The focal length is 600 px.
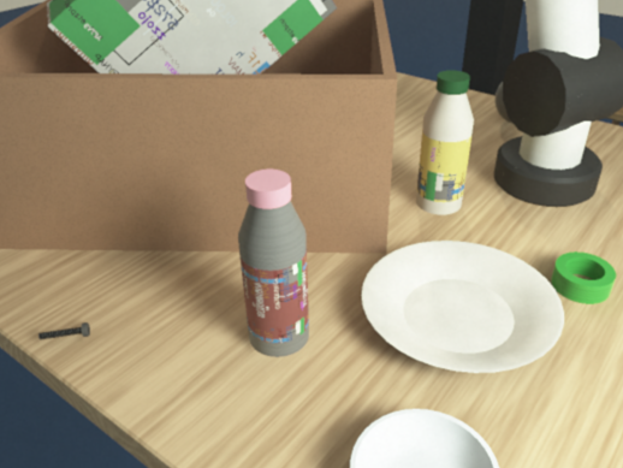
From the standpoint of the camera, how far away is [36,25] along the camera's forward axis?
64.8cm

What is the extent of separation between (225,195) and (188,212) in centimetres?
4.0

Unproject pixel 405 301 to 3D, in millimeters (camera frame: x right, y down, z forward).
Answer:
(80, 57, 502)

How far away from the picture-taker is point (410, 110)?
0.84 m

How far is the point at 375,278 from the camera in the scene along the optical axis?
19.91 inches

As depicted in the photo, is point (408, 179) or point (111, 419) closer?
point (111, 419)

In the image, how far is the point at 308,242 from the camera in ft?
1.84

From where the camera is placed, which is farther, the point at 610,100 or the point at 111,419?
the point at 610,100

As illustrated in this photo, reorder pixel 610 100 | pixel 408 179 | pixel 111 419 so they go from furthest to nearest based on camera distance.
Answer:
pixel 408 179, pixel 610 100, pixel 111 419

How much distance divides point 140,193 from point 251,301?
6.87 inches

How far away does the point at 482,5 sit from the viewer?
1.82 m

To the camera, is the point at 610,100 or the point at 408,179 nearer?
the point at 610,100

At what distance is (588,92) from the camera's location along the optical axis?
22.14 inches

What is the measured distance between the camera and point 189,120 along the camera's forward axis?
498 mm

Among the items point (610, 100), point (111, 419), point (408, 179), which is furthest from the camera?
point (408, 179)

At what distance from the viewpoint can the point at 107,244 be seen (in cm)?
57.5

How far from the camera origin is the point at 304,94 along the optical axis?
0.48m

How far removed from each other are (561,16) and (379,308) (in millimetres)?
329

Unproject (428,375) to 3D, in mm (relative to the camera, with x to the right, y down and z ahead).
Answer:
(87, 105, 439)

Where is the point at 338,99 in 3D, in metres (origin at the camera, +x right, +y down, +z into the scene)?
(0.022, -0.108, 0.480)

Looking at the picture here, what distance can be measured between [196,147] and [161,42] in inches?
4.73

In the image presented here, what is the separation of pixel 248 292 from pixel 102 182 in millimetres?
194

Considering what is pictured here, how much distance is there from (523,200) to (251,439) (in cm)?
39.3
